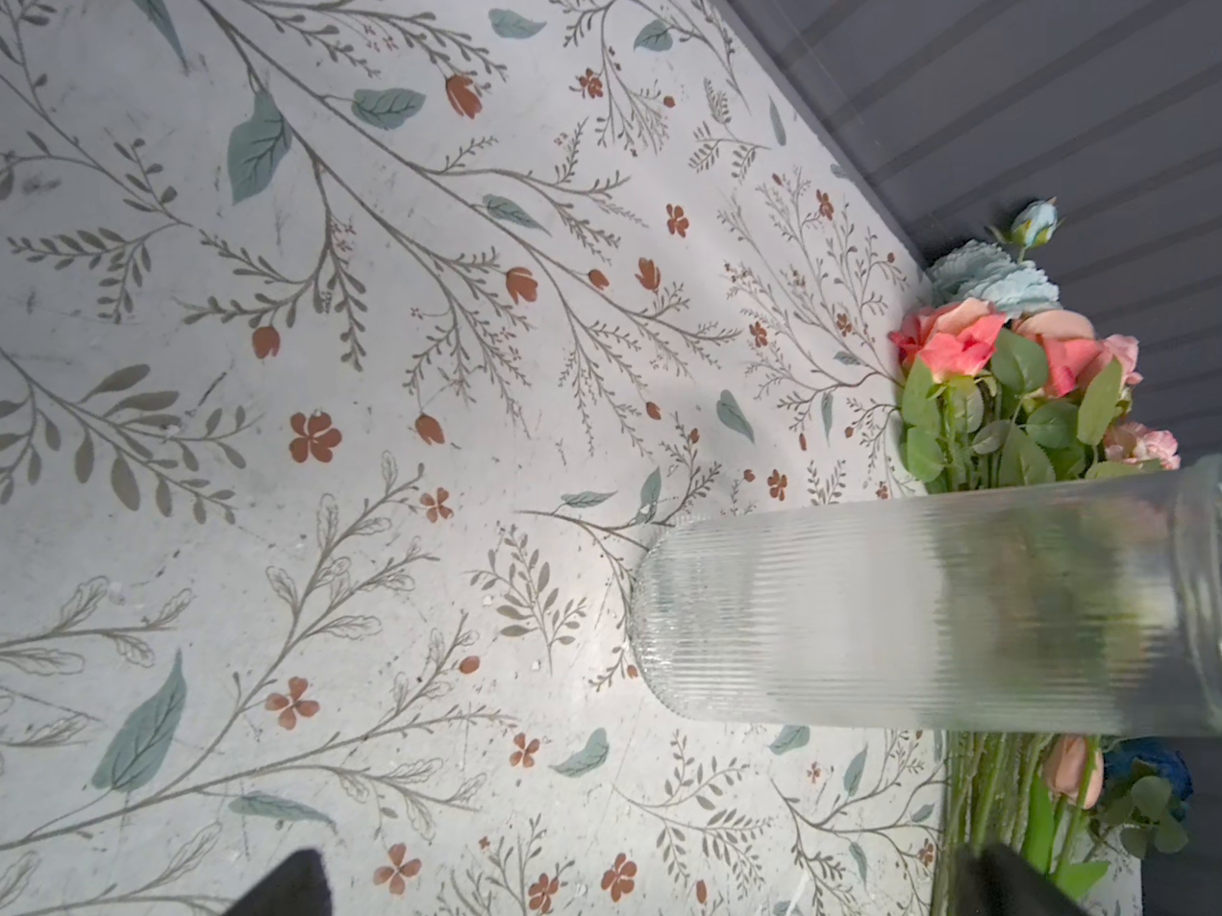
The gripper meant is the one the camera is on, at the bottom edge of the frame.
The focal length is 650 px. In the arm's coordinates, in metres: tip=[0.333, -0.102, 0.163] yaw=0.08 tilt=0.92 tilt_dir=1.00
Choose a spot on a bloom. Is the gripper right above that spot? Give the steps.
Bloom: at (290, 706)
Spot straight below the gripper: (347, 770)
Gap right in the image ≈ -0.018 m
Gap up in the image ≈ 0.019 m
Image right, in the arm's axes = (cos(yaw), sin(yaw)) = (cos(0.08), sin(0.08)) = (0.997, 0.080)
Image up, in the arm's axes = (-sin(yaw), cos(yaw)) = (-0.080, 0.997)
Move = gap right × image right + gap up × image up = -0.018 × (0.997, 0.080) + 0.019 × (-0.080, 0.997) = (-0.019, 0.018) m
New position = tip + move = (0.333, -0.102) + (-0.019, 0.018) = (0.314, -0.084) m
Length of the move = √((-0.019)² + 0.018²) = 0.026 m
Lined up (within 0.02 m)? 0.026 ≥ 0.02, so no
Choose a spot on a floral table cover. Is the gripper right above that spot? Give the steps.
Floral table cover: at (277, 289)
Spot straight below the gripper: (347, 770)
Gap right in the image ≈ -0.036 m
Gap up in the image ≈ 0.143 m
Image right, in the arm's axes = (cos(yaw), sin(yaw)) = (cos(0.08), sin(0.08)) = (0.997, 0.080)
Image up, in the arm's axes = (-sin(yaw), cos(yaw)) = (-0.080, 0.997)
Move = gap right × image right + gap up × image up = -0.036 × (0.997, 0.080) + 0.143 × (-0.080, 0.997) = (-0.047, 0.140) m
New position = tip + move = (0.333, -0.102) + (-0.047, 0.140) = (0.286, 0.038) m
Length of the move = √((-0.047)² + 0.140²) = 0.148 m
Lined up (within 0.02 m)? 0.148 ≥ 0.02, so no
